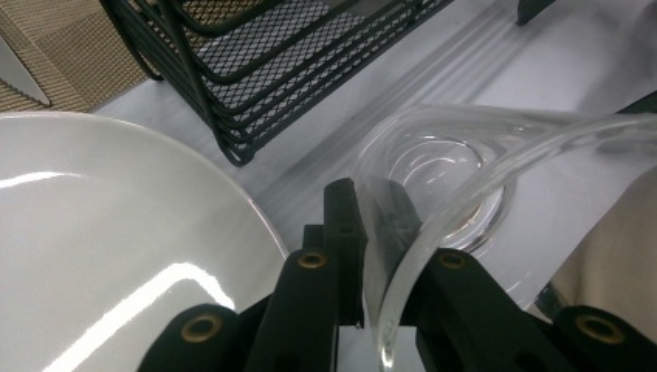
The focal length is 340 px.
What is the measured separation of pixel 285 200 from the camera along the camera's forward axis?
0.153m

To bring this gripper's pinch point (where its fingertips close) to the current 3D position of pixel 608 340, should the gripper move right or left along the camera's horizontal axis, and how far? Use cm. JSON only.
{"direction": "right", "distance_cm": 3.6}

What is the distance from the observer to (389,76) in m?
0.184

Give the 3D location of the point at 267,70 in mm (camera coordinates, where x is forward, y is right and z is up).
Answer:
(169, -30, 58)

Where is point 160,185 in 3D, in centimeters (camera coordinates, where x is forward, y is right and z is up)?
(13.5, -6.8, 0.0)

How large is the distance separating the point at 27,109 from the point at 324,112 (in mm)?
138

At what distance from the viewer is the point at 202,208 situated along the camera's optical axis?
134mm

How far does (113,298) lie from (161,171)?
5.3cm

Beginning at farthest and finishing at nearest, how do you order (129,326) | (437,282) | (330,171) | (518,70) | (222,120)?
(518,70) > (330,171) > (129,326) > (222,120) > (437,282)

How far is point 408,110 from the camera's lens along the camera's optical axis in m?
0.176

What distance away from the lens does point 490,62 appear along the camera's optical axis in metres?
0.197

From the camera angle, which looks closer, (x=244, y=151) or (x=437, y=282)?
(x=437, y=282)

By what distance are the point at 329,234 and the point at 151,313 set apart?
94 mm

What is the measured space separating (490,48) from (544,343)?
0.195m

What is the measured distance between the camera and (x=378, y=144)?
0.549 ft

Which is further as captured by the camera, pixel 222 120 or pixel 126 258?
pixel 126 258

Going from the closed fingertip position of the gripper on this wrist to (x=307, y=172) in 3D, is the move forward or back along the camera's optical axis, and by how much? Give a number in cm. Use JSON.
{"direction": "forward", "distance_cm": 4.7}

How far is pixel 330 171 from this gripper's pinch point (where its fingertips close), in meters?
0.051

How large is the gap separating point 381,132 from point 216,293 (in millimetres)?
107

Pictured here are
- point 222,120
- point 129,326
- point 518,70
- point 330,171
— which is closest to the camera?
point 222,120

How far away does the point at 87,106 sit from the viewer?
0.514ft

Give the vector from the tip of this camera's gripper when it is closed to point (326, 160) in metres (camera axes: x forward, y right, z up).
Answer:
(0.050, -0.011, 0.019)

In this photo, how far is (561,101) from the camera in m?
0.194

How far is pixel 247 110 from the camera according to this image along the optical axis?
0.106 m

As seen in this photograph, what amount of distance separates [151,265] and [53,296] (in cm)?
3.7

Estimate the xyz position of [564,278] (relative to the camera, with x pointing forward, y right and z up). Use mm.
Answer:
(161, 115, -45)

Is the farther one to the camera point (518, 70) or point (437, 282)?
point (518, 70)
